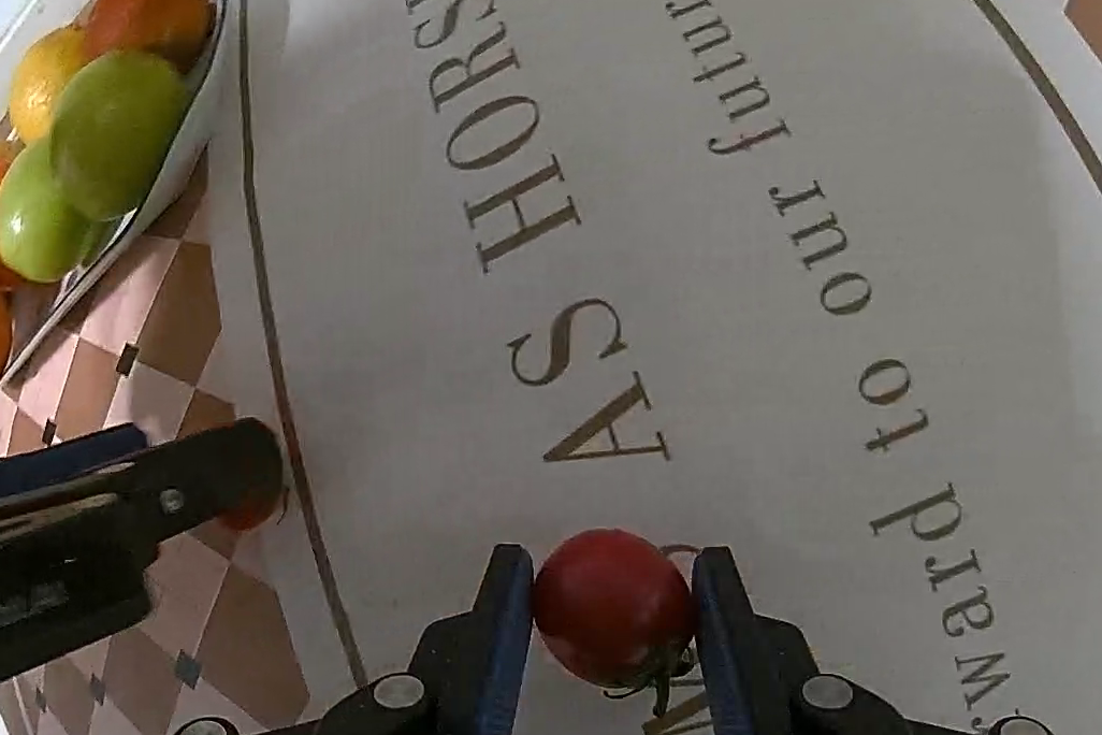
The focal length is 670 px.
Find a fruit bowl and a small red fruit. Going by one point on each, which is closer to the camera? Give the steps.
Fruit bowl: pixel (193, 139), depth: about 18.9 cm
Small red fruit: pixel (611, 608), depth: about 10.9 cm
Comparison: 10.9 < 18.9
Closer: small red fruit
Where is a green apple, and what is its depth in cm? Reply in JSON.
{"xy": [121, 104], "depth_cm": 15.6}
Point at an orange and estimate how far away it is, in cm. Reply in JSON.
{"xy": [151, 8], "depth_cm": 16.9}
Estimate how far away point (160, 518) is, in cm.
11.0
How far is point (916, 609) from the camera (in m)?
0.127
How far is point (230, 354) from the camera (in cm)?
19.1
